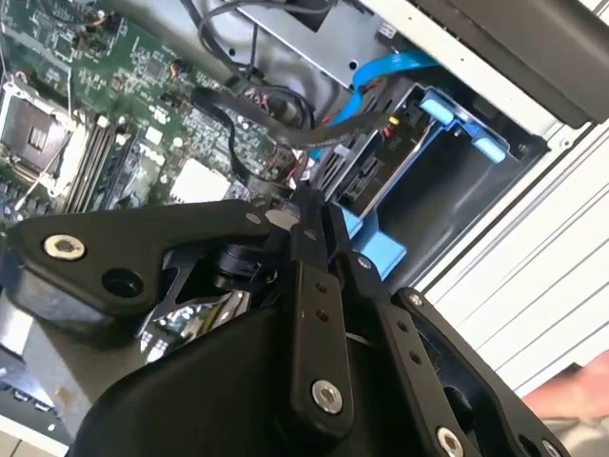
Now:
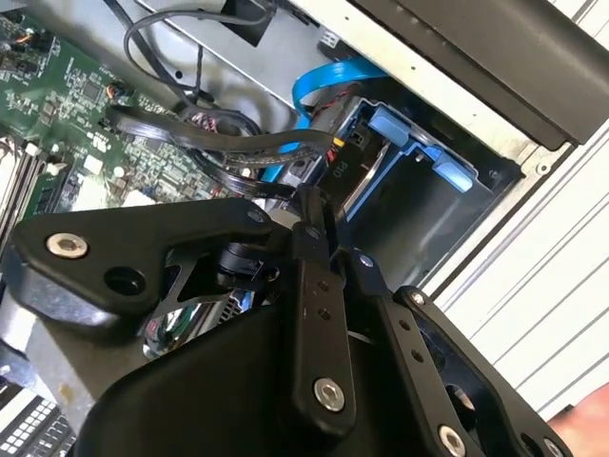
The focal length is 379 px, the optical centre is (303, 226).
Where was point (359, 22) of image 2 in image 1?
[420, 22]
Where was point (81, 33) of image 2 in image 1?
[145, 14]
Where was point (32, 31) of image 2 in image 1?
[104, 14]
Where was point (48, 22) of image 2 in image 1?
[116, 4]
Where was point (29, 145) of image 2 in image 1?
[101, 117]
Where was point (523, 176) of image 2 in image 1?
[549, 150]
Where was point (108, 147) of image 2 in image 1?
[167, 119]
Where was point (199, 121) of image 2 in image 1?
[251, 96]
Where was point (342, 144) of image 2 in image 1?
[397, 122]
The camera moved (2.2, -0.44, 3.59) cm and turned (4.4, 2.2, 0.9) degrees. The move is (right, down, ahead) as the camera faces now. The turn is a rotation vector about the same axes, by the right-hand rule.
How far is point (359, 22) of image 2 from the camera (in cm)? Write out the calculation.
In image 1: (420, 22)
Lens distortion: small
Corrected for the turn = (420, 22) rotated by (-4.4, -2.2, -0.9) degrees = (397, 58)
Parallax in x = 397 - 359 = 38 px
Pixels from centre = 397 - 303 = 94 px
Depth = (focal length * move right - pixels from centre * move ahead) / parallax = (379 * 2.2 - 94 * 3.59) / 38 = (833.8 - 337.46) / 38 = 496.34 / 38 = 13.1 cm
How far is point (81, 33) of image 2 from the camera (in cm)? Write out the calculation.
In image 1: (145, 14)
Lens distortion: small
Corrected for the turn = (145, 14) rotated by (-4.4, -2.2, -0.9) degrees = (131, 50)
Parallax in x = 131 - 81 = 50 px
Pixels from centre = 131 - 303 = -172 px
Depth = (focal length * move right - pixels from centre * move ahead) / parallax = (379 * 2.2 - (-172) * 3.59) / 50 = (833.8 - (-617.48)) / 50 = 1451.28 / 50 = 29.0 cm
